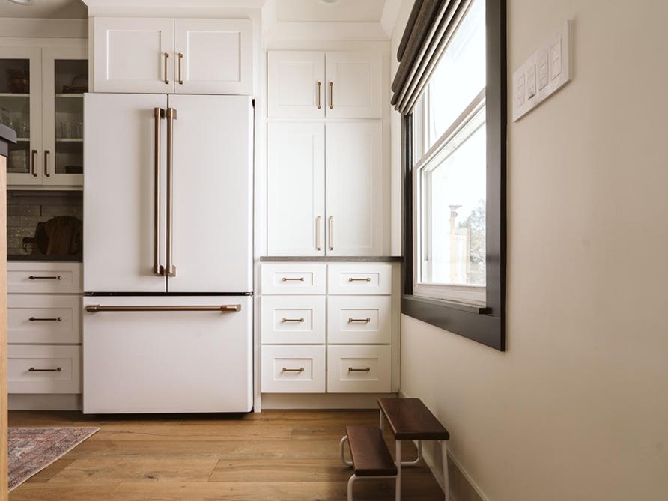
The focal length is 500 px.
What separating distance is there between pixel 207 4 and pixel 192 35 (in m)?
0.18

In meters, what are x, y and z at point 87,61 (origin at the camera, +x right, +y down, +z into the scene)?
(-1.45, -1.11, 2.93)

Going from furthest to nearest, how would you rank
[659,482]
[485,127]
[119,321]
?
[119,321] > [485,127] > [659,482]

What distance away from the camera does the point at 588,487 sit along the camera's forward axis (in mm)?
877

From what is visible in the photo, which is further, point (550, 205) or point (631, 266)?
point (550, 205)

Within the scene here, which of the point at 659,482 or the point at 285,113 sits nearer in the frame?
the point at 659,482

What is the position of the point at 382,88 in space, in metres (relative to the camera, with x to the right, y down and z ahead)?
(0.29, -0.97, 3.03)

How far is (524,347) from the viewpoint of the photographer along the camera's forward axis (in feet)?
3.81

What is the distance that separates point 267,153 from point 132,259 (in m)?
1.00

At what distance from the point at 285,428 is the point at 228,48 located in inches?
78.1

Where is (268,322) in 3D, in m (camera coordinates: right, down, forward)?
(-0.36, 0.39, 2.75)

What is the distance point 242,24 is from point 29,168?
1506 mm

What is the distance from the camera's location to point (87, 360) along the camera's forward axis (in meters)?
2.58

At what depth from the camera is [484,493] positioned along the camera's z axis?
1.40 m

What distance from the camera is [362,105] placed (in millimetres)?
3029

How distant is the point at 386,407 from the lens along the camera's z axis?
1814 mm

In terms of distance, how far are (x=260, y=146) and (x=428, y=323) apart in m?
1.41

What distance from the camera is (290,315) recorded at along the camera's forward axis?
276 cm

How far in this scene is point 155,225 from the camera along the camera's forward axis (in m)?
2.53

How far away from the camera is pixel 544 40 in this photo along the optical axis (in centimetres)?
106

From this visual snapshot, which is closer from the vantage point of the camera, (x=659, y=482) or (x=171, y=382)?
(x=659, y=482)

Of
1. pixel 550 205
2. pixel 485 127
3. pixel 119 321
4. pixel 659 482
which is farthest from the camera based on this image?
pixel 119 321

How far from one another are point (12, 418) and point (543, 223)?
9.21 feet
